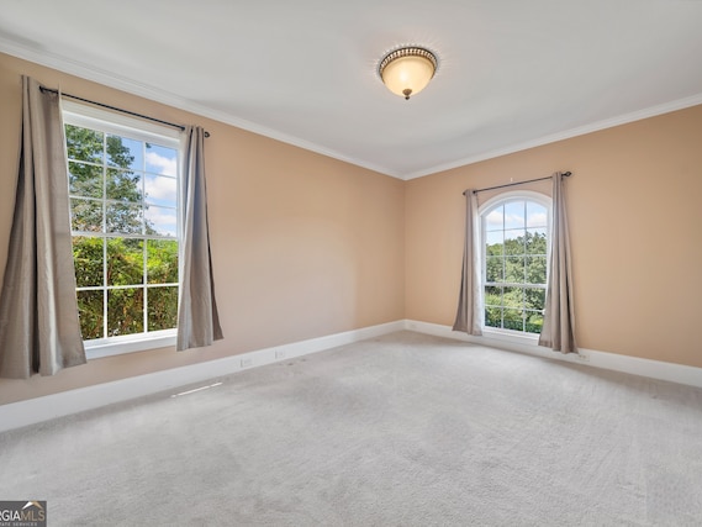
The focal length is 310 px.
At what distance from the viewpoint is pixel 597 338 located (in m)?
3.58

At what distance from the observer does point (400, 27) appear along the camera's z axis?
2.15 metres

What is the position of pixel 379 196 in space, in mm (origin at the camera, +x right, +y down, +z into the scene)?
(492, -1132, 5320)

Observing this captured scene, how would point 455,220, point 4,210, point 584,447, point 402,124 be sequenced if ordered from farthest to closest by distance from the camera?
point 455,220, point 402,124, point 4,210, point 584,447

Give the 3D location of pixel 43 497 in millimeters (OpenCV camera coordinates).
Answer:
(-1602, 1225, 1711)

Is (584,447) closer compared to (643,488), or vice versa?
(643,488)

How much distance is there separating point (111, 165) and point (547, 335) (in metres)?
5.05

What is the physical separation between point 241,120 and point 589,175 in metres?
4.13

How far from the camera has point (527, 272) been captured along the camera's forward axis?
168 inches

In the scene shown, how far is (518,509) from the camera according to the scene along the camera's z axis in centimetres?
155

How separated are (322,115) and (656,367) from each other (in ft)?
14.6

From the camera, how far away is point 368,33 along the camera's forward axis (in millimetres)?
2211

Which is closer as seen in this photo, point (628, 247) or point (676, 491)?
point (676, 491)

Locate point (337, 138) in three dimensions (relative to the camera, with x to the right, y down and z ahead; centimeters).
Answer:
(-17, -163, 411)

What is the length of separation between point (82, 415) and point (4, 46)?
285 centimetres

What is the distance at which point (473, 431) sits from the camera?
7.49 ft

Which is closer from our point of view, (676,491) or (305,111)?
(676,491)

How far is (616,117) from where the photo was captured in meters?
3.39

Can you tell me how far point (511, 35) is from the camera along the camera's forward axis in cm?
218

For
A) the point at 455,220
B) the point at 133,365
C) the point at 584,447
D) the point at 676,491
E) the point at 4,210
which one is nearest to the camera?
the point at 676,491

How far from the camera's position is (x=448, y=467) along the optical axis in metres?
1.89

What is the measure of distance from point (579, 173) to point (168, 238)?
471 cm

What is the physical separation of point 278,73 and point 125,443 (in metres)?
3.05
